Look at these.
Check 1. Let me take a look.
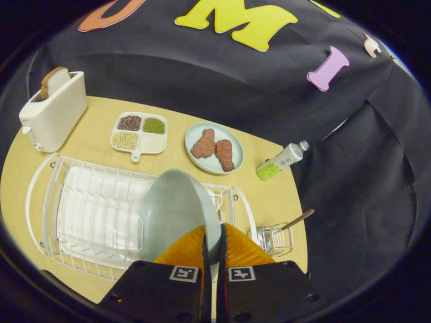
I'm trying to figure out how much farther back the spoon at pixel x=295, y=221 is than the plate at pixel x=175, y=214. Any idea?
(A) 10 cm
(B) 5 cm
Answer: (A) 10 cm
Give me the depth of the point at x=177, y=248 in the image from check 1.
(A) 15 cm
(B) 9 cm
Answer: (B) 9 cm
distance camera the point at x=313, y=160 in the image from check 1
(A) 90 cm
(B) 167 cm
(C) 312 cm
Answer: (A) 90 cm
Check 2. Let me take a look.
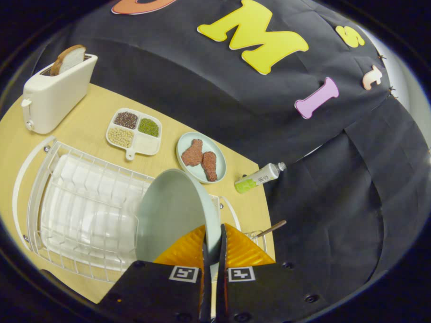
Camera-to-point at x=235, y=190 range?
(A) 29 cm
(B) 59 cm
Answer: (B) 59 cm
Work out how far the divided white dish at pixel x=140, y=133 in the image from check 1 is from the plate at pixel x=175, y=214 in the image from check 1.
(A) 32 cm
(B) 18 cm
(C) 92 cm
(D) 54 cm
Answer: (A) 32 cm
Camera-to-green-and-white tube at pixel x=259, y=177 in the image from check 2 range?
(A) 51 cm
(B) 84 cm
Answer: (A) 51 cm
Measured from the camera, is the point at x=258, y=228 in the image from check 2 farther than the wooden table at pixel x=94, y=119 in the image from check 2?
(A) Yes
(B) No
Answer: (A) Yes
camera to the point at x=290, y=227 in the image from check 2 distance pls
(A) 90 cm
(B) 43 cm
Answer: (A) 90 cm
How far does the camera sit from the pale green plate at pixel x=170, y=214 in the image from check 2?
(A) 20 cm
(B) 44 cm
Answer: (A) 20 cm
